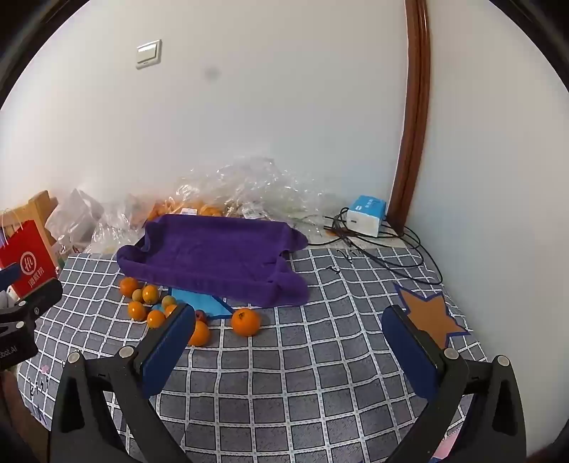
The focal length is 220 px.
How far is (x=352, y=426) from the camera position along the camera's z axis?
185mm

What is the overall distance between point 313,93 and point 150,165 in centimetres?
53.4

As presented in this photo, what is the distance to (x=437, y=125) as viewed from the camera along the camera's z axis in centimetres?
43.9

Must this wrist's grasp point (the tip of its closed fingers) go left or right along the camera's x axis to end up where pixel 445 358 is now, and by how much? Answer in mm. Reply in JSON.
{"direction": "right", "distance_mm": 57}

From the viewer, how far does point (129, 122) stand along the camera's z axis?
1.554 ft

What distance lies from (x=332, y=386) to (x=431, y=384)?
0.725 ft

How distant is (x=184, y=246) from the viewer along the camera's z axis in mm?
459

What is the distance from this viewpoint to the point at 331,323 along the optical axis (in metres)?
0.32

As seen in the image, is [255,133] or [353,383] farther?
[255,133]

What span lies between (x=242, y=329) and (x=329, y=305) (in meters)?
0.15

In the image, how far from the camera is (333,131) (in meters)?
0.56

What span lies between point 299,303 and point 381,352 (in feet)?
0.51

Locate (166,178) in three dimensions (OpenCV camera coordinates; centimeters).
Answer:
(-38.4, -19.9, 59.1)

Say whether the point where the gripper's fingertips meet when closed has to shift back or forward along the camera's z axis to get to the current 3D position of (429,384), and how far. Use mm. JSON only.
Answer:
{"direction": "back", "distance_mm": 74}

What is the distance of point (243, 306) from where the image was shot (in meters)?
0.34

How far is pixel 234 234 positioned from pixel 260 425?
40.8 centimetres

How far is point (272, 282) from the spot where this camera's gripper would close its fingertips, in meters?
0.22

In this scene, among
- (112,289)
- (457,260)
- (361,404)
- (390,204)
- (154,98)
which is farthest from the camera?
(390,204)

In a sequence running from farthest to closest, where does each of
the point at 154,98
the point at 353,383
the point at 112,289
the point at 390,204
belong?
the point at 390,204, the point at 154,98, the point at 112,289, the point at 353,383

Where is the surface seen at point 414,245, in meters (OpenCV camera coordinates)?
(0.351, 0.008, 0.547)

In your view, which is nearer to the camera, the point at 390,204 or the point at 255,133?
the point at 255,133

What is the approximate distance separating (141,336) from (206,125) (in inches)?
21.41

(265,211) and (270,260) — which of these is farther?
(265,211)

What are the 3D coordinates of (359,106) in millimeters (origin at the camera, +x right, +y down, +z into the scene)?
(205, -395, 526)

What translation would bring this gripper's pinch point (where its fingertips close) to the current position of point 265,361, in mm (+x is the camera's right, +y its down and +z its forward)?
(-33, 123, 134)

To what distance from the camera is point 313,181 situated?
563 mm

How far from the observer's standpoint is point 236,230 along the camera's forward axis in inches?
20.19
